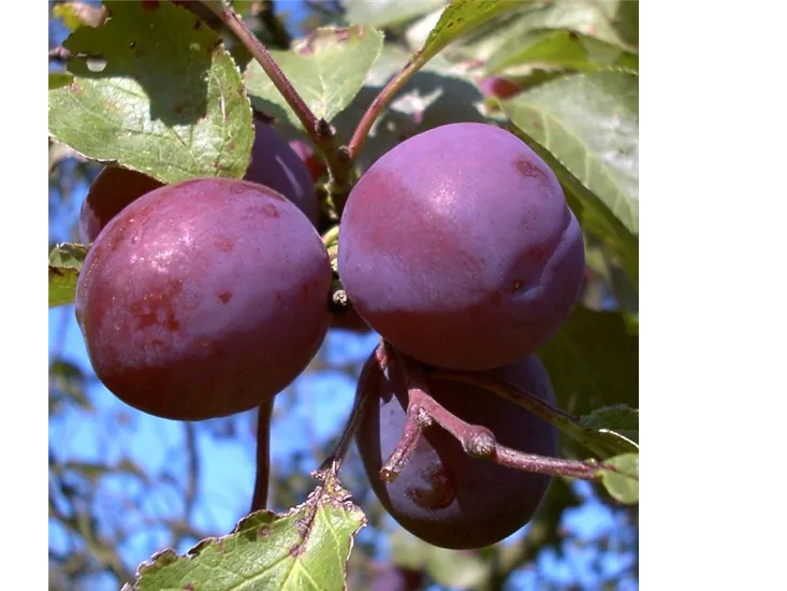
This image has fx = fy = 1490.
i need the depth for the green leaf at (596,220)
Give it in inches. Its depth is about 12.4 in.
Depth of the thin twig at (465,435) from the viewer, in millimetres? Approximately 218 mm.
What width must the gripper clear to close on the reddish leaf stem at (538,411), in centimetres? Best guess: 0.2 cm.
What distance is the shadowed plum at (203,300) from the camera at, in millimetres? I'd estimate 215 mm.
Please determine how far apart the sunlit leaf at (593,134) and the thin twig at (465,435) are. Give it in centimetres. They're about 10.7 cm apart.
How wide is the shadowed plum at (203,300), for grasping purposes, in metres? Around 0.038 m, I'd say.
